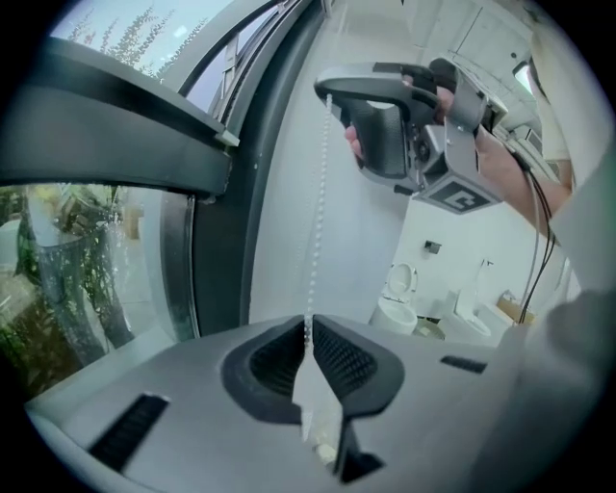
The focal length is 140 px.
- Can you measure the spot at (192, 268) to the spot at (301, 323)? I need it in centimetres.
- Looks like 30.0 centimetres.
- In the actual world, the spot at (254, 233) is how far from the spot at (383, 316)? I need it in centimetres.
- Somewhere around 135.6 centimetres.
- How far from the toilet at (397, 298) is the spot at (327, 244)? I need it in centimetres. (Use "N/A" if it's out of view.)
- Just about 160.1 centimetres.
